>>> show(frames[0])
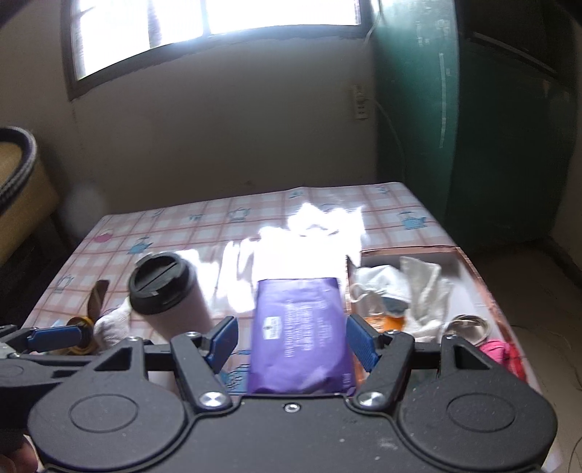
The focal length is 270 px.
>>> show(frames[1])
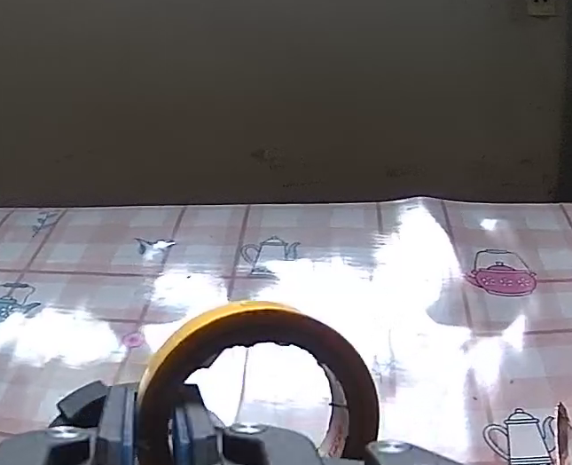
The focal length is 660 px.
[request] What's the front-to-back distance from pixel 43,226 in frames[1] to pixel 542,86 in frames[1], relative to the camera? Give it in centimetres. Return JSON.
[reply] {"value_cm": 53.7}
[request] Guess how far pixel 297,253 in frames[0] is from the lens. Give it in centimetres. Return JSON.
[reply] {"value_cm": 45.9}
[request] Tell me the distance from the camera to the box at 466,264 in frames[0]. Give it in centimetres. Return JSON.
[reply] {"value_cm": 34.7}
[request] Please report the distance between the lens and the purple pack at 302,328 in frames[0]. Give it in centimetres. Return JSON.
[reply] {"value_cm": 24.7}
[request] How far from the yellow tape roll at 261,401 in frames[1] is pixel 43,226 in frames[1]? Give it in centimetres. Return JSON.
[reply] {"value_cm": 32.8}
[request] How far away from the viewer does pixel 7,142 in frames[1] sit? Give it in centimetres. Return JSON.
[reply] {"value_cm": 115.4}
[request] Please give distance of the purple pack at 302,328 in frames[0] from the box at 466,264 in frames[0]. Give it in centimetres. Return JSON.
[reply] {"value_cm": 27.7}
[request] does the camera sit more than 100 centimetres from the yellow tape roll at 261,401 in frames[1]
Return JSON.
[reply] {"value": false}
